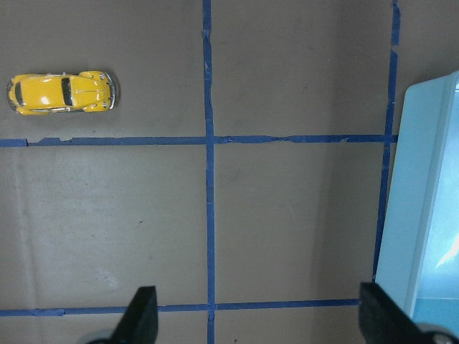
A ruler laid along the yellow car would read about 128 millimeters.
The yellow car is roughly 44 millimeters across.
